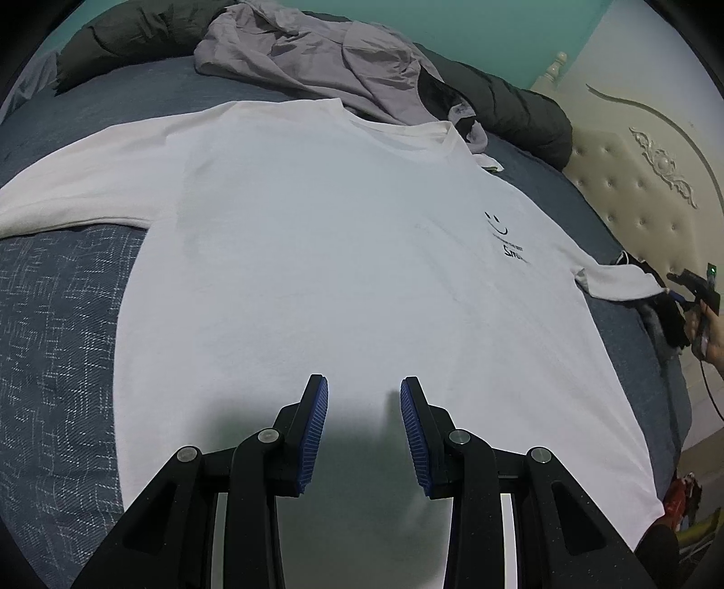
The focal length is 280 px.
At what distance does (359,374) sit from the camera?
0.459ft

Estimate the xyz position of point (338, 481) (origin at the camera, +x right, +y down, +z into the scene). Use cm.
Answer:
(-1.1, 7.7, 10.8)

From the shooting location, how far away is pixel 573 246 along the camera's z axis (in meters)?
0.409

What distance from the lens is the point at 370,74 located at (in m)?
0.352

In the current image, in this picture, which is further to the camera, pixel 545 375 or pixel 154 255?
pixel 545 375

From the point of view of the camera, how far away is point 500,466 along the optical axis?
6.6 cm

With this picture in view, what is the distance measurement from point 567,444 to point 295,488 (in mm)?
226

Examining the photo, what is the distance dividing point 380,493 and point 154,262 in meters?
0.167

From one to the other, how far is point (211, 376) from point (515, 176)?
2.253ft

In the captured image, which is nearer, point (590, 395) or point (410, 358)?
point (410, 358)

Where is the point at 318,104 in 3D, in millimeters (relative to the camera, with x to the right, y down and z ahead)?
(-56, -264, 287)

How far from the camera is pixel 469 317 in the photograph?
190 mm

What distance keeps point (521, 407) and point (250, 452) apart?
181 mm

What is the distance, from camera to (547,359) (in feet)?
0.679

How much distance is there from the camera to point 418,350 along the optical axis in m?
0.160

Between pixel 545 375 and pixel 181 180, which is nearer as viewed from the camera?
pixel 181 180

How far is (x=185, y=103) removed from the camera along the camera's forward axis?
0.764 ft
